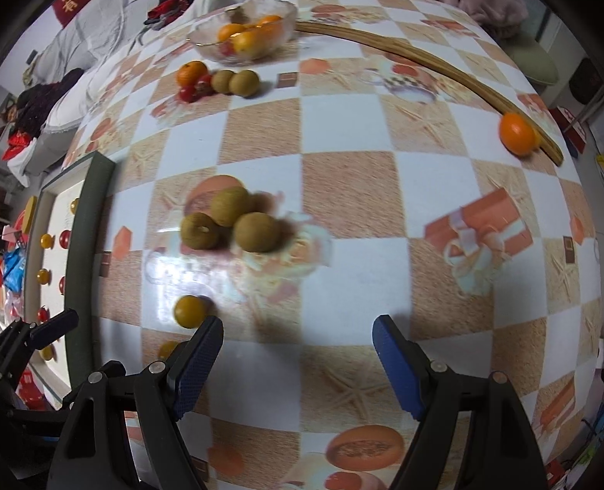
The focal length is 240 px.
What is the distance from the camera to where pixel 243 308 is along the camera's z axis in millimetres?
143

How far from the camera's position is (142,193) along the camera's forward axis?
18.0 cm

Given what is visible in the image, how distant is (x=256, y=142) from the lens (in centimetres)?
17.0

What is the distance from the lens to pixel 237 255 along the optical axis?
0.496 ft

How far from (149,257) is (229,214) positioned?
8.8 centimetres

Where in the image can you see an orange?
[517,133]

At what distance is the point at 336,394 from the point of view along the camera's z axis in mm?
122

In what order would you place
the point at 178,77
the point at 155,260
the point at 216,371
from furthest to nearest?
the point at 178,77, the point at 155,260, the point at 216,371

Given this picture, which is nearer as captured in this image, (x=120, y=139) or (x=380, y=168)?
(x=380, y=168)

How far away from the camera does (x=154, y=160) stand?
0.19 metres

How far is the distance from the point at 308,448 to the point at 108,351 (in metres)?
0.20

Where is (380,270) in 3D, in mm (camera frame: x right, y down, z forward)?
(47, 15, 136)

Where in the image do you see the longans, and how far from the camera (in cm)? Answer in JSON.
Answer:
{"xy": [230, 205], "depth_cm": 13.7}

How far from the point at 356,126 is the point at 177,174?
0.15m

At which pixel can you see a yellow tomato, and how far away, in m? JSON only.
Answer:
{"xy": [190, 311], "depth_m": 0.132}

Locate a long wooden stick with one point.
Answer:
(430,64)

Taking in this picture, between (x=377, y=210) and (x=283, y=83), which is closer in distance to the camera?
(x=377, y=210)

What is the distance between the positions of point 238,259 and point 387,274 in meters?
0.09

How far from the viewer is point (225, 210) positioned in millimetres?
137

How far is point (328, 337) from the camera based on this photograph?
131 mm

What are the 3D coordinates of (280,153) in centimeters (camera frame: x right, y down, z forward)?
(-1.6, -6.7, 16.4)
